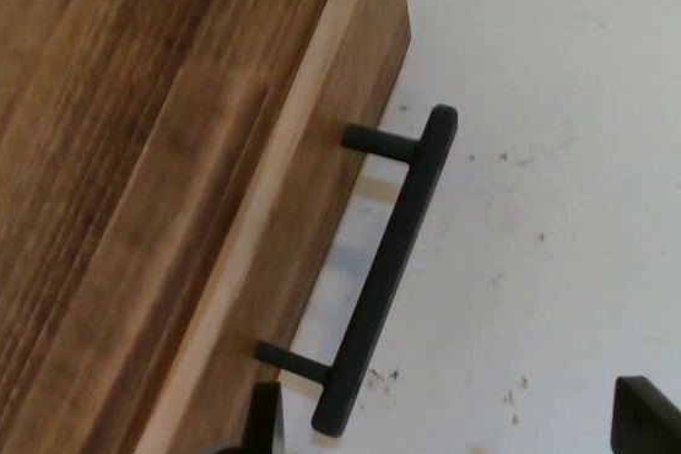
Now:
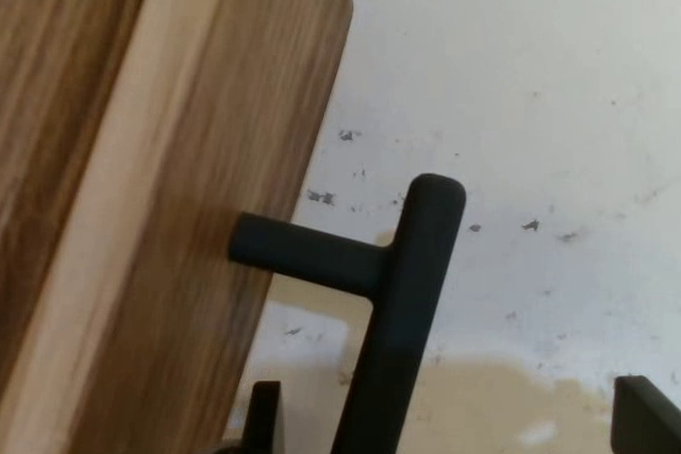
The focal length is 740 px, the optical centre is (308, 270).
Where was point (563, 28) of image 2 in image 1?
[529, 52]
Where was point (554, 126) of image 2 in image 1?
[520, 104]
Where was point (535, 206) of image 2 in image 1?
[505, 144]
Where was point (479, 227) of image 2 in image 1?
[474, 156]
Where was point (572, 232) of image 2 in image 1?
[525, 160]
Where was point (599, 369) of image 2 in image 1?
[534, 229]
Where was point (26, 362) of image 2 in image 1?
[271, 147]
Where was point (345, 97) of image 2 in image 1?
[404, 86]
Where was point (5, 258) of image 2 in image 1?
[269, 104]
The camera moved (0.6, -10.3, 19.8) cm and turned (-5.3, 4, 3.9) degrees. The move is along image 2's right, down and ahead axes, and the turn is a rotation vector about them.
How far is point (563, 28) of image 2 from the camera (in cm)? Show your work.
Match in image 1: (529, 52)
Lens distortion: small
Corrected for the turn = (529, 52) rotated by (5.3, -4, -3.9) degrees = (462, -33)
Disparity in x = 462 − 563 = -101 px
Pixels from centre = 462 − 308 = 154 px
Depth = (focal length × move right − pixels from centre × move ahead) ÷ disparity = (740 × 0.6 − 154 × 19.8) ÷ (-101) = (444 − 3049.2) ÷ (-101) = -2605.2 ÷ (-101) = 25.8 cm
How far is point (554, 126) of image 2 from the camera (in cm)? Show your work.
Match in image 1: (520, 104)
Lens distortion: small
Corrected for the turn = (520, 104) rotated by (5.3, -4, -3.9) degrees = (456, 21)
Disparity in y = 21 − 126 = -105 px
Pixels from centre = 21 − 270 = -249 px
Depth = (focal length × move down − pixels from centre × move ahead) ÷ disparity = (740 × (-10.3) − (-249) × 19.8) ÷ (-105) = (-7622 − (-4930.2)) ÷ (-105) = -2691.8 ÷ (-105) = 25.6 cm
